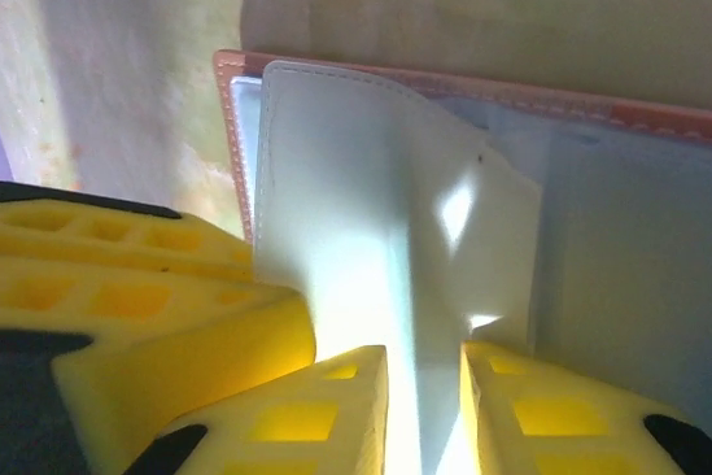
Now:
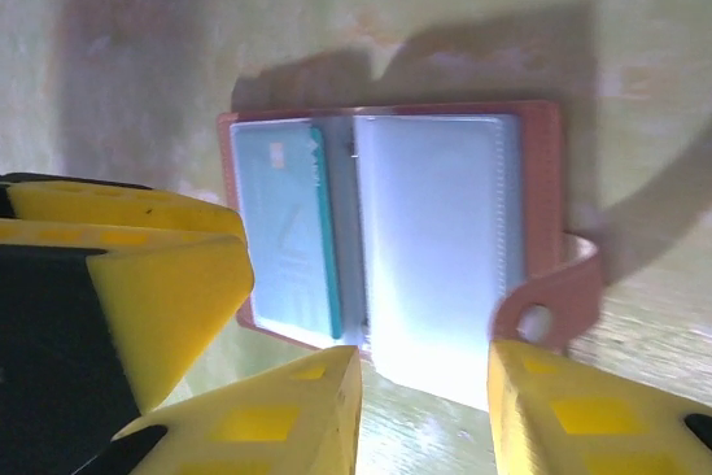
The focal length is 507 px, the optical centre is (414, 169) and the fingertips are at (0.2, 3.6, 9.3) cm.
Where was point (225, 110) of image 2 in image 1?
[230, 42]
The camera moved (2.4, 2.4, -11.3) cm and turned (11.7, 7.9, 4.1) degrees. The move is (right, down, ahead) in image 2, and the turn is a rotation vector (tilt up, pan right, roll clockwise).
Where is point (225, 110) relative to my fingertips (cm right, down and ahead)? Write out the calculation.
Same point in image 1: (230, 42)
Lens distortion: small
Corrected for the turn = (230, 42) rotated by (-11.7, -7.9, -4.1) degrees = (147, 160)
Disparity in x = 147 - 225 = -78 px
Pixels from centre = 147 - 414 = -267 px
Depth = (focal length · move right - pixels from centre · move ahead) / disparity = (507 · 2.4 - (-267) · (-11.3)) / (-78) = (1216.8 - 3017.1) / (-78) = -1800.3 / (-78) = 23.1 cm
Right of the camera = (x - centre x) · depth / focal length = (225 - 414) · 23.1 / 507 = -8.6 cm
Down from the camera = (y - centre y) · depth / focal length = (110 - 169) · 23.1 / 507 = -2.7 cm
Offset = (right, down, depth) - fingertips = (-8.6, -2.7, 23.1) - (0.2, 3.6, 9.3) = (-8.8, -6.3, 13.8) cm
Between the fingers? no
